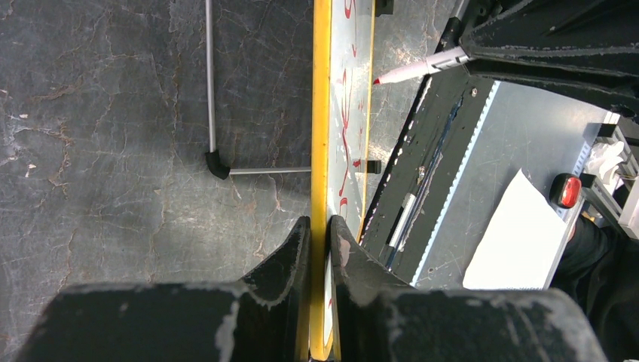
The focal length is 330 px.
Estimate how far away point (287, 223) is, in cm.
31.8
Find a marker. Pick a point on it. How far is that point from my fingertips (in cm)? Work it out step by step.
Where the fingertips would meet: at (320, 222), depth ≈ 14.9 cm
Marker: at (447, 59), depth ≈ 18.1 cm
Forward = object depth - fingertip depth = 18.1 - 14.9 = 3.2 cm
Right of the fingertips ≈ 7.0 cm
Down from the fingertips ≈ -8.7 cm
Total distance = √(forward² + right² + down²) = √(3.2² + 7.0² + (-8.7)²) = 11.6 cm
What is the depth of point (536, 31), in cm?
15.5
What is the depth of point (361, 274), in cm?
8.2
